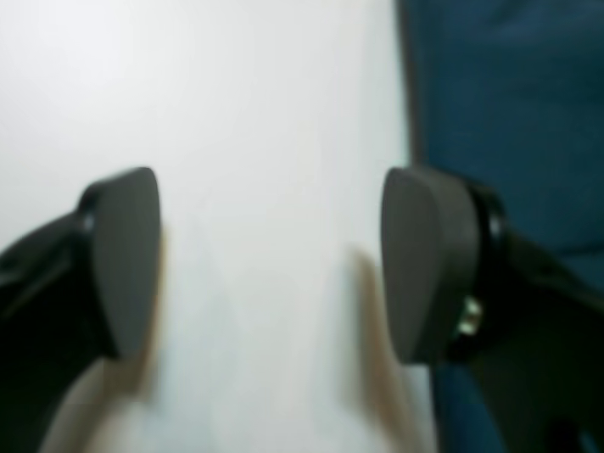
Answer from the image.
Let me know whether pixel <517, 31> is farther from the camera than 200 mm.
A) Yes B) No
B)
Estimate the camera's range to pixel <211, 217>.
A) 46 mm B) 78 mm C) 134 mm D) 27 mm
C)
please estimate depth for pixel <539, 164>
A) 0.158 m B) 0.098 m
A)
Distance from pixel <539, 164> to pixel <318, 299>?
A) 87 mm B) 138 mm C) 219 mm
A)
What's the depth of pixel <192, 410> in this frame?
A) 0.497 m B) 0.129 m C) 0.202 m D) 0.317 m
B)
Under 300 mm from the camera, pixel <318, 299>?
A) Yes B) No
A)
